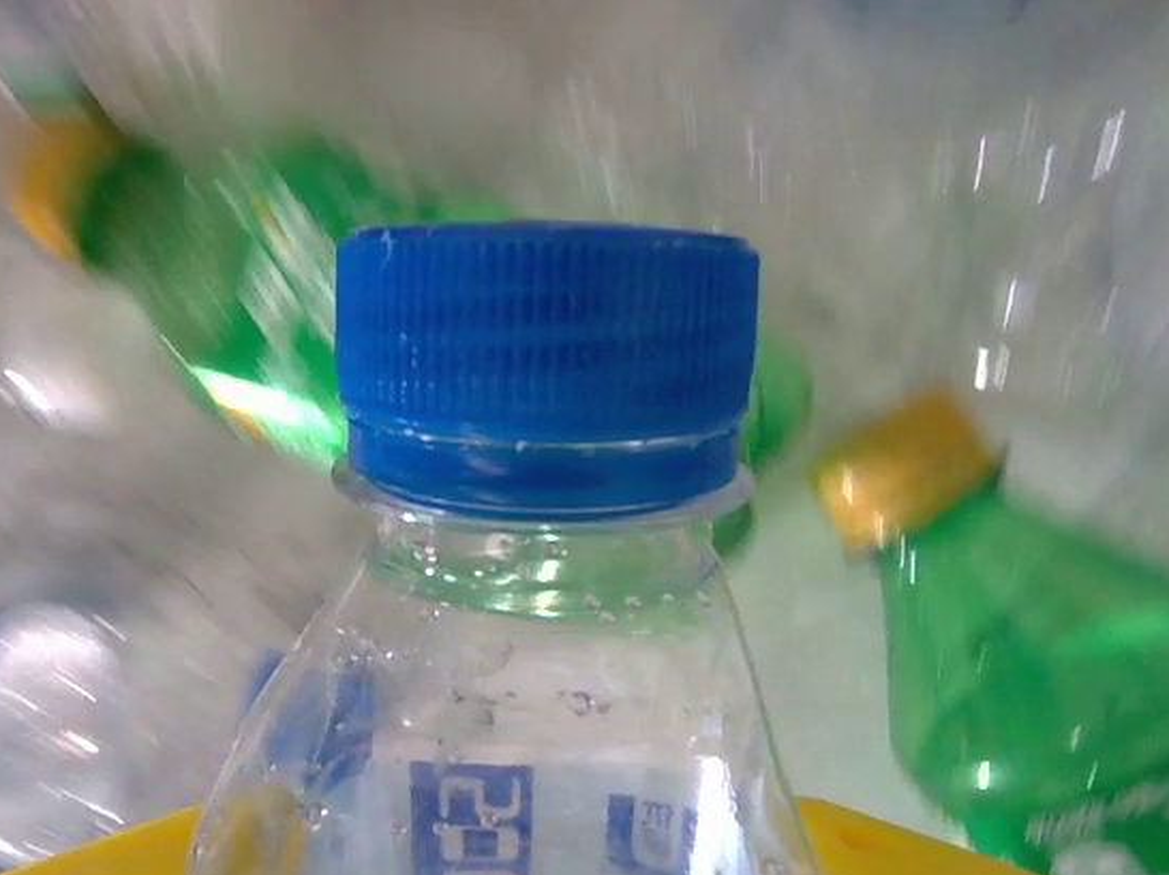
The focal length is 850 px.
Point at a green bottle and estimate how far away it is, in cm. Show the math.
Position in the image: (1048, 655)
Edge pixels: (940, 806), (1125, 555)
Span in pixels = sqrt((1125 - 940)^2 + (806 - 555)^2) = 312 px
True span ≈ 5.2 cm
Depth = focal length * true span / span in pixels = 850 * 5.2 / 312 = 14.2 cm
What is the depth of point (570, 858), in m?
0.08
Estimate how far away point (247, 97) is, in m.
0.20
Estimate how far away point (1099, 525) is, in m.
0.18
